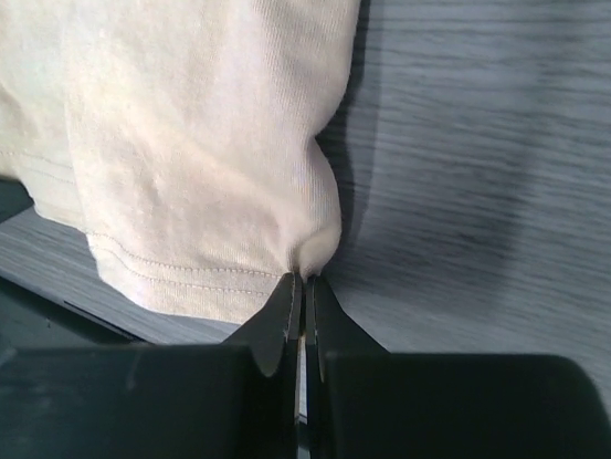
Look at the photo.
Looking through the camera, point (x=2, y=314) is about 29 centimeters away.
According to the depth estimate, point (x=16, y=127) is 20 centimeters from the camera.
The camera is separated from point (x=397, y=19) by 11 centimeters.
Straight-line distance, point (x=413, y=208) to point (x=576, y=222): 4 centimeters.
